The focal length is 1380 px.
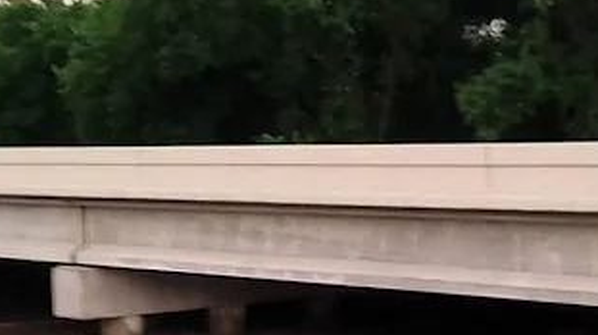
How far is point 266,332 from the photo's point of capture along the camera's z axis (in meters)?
20.7

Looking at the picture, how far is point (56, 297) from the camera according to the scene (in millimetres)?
18757

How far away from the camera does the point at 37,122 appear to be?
1880 inches

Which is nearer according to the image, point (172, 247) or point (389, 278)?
point (389, 278)

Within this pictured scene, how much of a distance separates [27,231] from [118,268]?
6.88 feet

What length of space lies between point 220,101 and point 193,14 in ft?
11.1

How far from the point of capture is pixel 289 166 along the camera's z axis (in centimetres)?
1578

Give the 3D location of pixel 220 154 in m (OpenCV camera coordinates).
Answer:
(-0.95, -0.15, 16.68)

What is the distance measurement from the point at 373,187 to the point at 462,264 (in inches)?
52.6

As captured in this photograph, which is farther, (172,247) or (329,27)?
(329,27)

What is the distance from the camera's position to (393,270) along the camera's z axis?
14795 mm

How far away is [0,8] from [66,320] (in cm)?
2892

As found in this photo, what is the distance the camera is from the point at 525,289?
13.4 metres

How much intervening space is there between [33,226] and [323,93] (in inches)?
708

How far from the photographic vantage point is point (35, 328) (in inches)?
876

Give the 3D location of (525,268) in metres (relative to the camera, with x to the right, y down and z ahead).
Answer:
(2.23, 0.99, 13.48)

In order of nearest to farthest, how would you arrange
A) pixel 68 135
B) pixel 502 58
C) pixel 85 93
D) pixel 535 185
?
1. pixel 535 185
2. pixel 502 58
3. pixel 85 93
4. pixel 68 135

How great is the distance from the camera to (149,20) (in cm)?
3668

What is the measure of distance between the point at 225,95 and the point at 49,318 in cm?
1597

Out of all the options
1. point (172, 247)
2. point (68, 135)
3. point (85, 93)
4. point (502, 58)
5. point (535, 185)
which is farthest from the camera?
point (68, 135)

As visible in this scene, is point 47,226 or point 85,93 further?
point 85,93

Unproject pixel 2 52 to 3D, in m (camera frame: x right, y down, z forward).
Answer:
(-10.02, -3.86, 47.16)

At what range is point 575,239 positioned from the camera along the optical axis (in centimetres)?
1302
